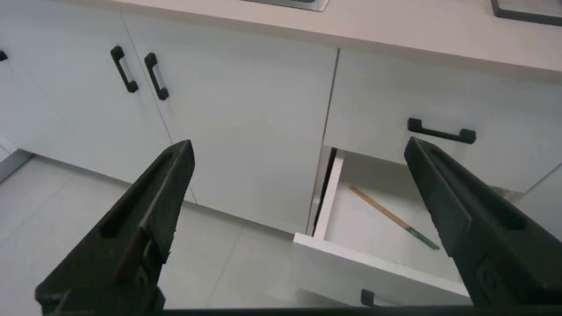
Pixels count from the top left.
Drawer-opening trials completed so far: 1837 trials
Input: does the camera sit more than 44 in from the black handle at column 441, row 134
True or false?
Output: False.
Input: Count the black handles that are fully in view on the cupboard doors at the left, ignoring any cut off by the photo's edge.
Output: Two handles
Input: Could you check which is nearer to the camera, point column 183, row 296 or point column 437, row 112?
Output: Point column 437, row 112.
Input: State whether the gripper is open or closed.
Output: The gripper is open.
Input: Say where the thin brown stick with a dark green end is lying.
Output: The thin stick is lying in the open white drawer.
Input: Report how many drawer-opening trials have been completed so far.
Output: So far, 1837 trials have been completed.
